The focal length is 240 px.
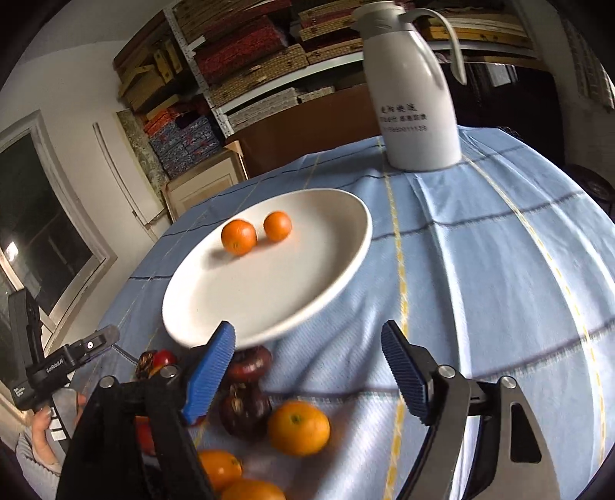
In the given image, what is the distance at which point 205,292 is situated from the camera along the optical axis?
0.917 feet

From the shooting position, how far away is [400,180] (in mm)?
333

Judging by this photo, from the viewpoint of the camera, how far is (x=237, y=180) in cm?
119.0

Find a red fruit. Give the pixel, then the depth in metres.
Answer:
[163,357], 0.195 metres

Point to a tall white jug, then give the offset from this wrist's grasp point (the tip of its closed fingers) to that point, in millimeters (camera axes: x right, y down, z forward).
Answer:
[416, 103], offset (155, -265, 131)

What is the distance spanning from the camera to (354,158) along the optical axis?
46.7 cm

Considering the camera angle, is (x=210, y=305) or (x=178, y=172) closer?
(x=210, y=305)

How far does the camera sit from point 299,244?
28.2 centimetres

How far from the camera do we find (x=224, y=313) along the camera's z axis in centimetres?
23.4

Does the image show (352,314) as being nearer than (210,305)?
Yes

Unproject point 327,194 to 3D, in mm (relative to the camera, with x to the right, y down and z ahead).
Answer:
(24, -89, 302)

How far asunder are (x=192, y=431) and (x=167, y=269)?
34.5 cm

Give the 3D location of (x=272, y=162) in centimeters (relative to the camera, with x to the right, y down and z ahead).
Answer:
(-19.3, -52.8, 116.8)

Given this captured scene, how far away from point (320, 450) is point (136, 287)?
495 mm

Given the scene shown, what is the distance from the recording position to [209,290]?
0.28 metres

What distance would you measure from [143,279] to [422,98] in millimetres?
622

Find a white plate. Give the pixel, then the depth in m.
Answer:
(250, 292), 0.249 m

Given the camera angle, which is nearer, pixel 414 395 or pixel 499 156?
pixel 414 395

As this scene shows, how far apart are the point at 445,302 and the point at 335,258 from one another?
0.12m

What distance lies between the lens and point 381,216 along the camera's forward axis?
0.909 feet
